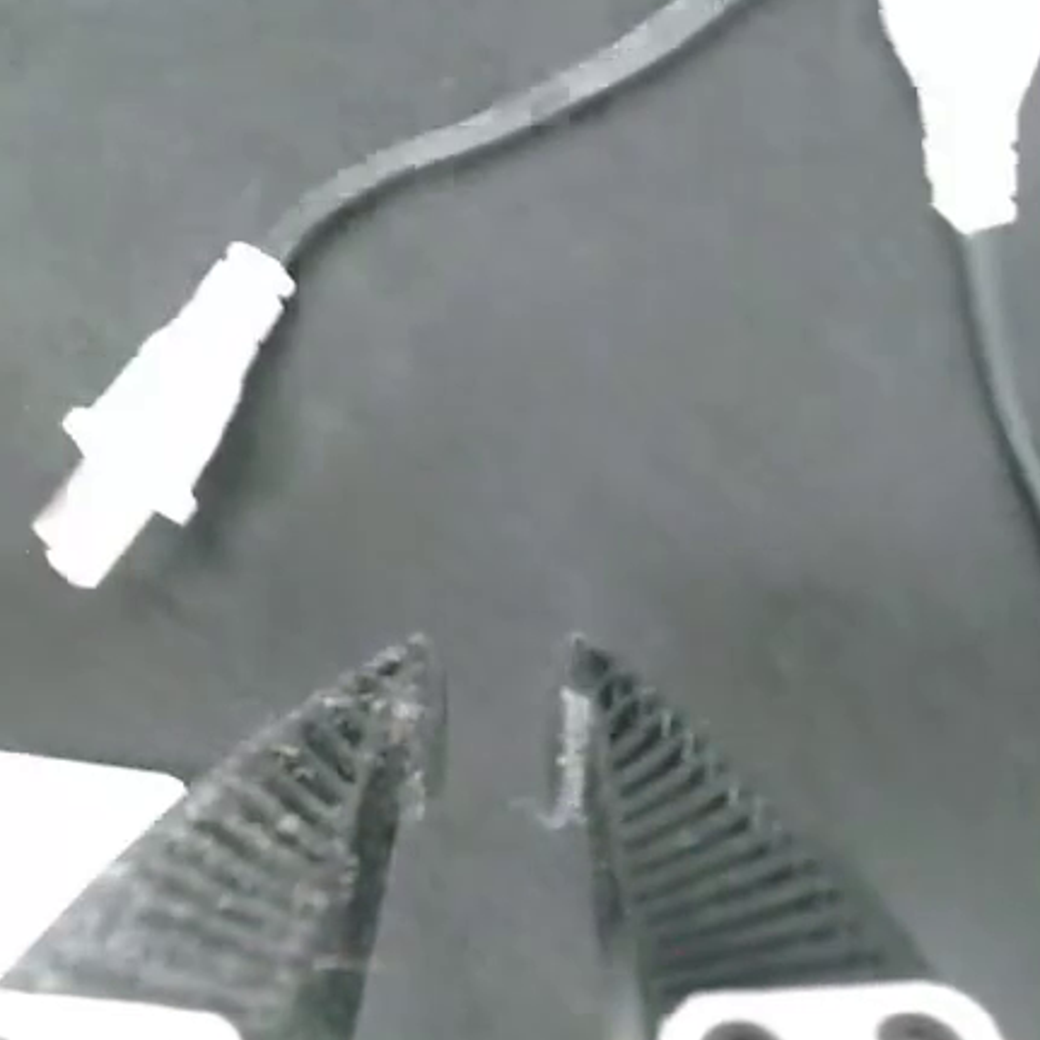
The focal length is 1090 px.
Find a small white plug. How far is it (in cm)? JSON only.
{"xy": [148, 435], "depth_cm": 15.9}
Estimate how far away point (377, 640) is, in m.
0.177
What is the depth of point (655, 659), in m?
0.180
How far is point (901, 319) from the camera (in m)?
0.171
